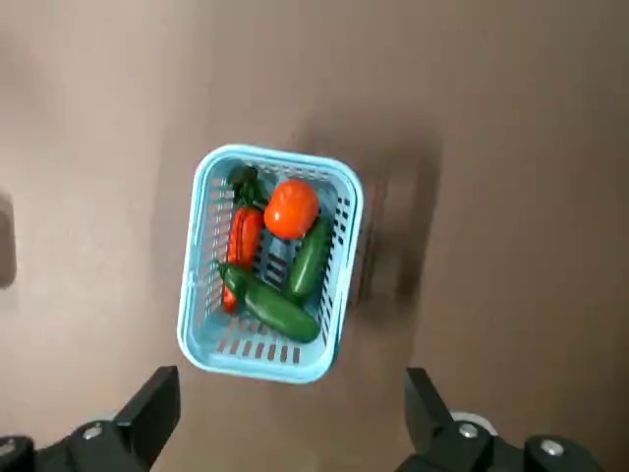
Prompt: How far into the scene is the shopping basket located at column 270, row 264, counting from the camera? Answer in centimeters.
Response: roughly 60.4 cm

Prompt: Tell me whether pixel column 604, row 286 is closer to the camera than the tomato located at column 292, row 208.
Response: no

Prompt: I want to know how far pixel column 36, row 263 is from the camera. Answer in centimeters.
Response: roughly 60.2 cm

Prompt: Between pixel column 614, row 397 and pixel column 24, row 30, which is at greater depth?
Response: pixel column 614, row 397

